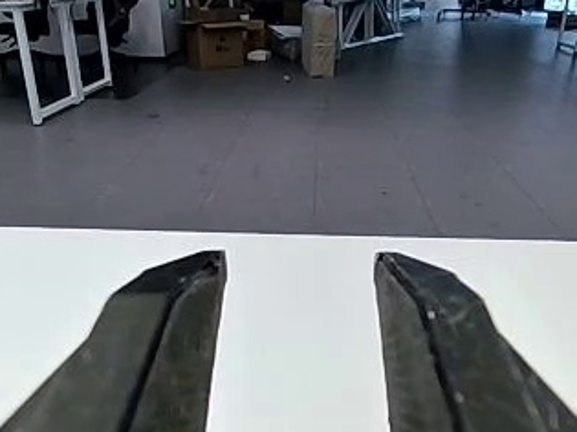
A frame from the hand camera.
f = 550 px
the point at (156, 403) range from camera:
0.066 m
spatial distance the point at (138, 350) to the point at (156, 403):
0.007 m
lens-to-point at (152, 249) distance:
0.450 m
the point at (273, 253) depth:
0.440 m
depth to the point at (537, 255):
0.432 m
camera depth of the point at (455, 352):
0.062 m
lens-to-point at (129, 385) distance:
0.063 m
